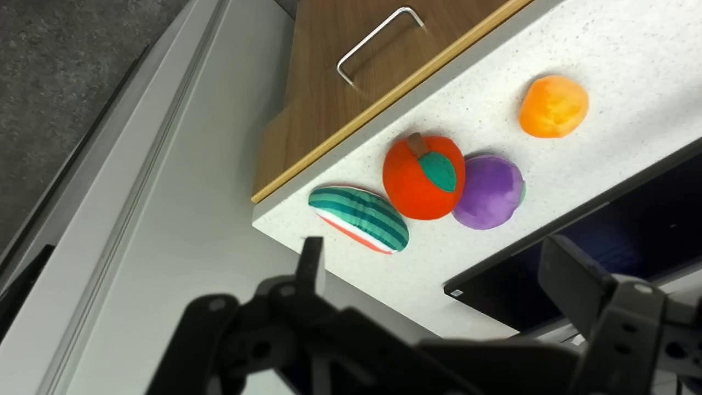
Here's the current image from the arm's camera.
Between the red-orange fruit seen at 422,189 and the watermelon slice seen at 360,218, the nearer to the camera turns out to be the red-orange fruit.
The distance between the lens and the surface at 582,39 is 33.3 centimetres.
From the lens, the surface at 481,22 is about 36.0 centimetres away.
